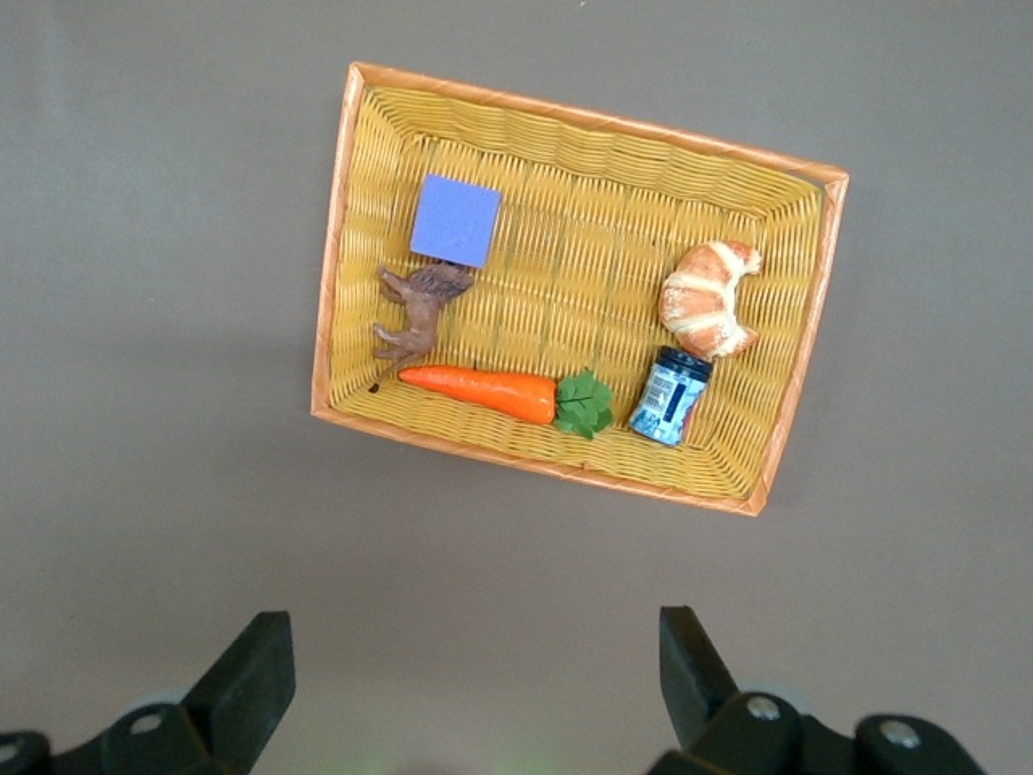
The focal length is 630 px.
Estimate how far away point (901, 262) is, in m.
0.54
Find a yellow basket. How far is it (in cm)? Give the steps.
Position in the image: (607, 194)
Opposite edges: (327, 239), (811, 345)
Size in pixels = √((811 - 327)² + (345 - 239)²) = 495 px
Real size ≈ 39.0 cm
Depth = focal length · real size / size in pixels = 630 · 39.0 / 495 = 49.6 cm
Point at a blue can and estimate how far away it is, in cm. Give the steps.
Position in the image: (680, 375)
Opposite edges: (652, 439), (688, 354)
Size in pixels = √((688 - 652)² + (439 - 354)²) = 92 px
Real size ≈ 7.7 cm
Depth = focal length · real size / size in pixels = 630 · 7.7 / 92 = 52.7 cm
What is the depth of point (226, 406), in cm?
58.5
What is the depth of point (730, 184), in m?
0.50
